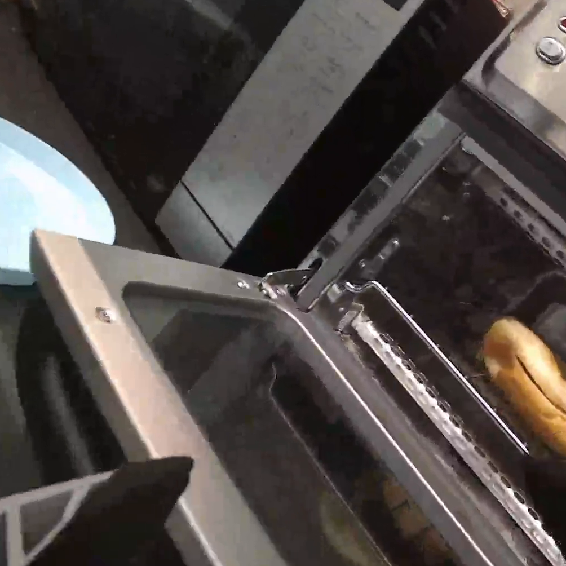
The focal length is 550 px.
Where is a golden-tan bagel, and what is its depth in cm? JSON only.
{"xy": [560, 413], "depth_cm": 31.7}
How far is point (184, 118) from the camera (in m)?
0.430
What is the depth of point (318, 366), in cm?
35.8
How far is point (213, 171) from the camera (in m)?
0.409
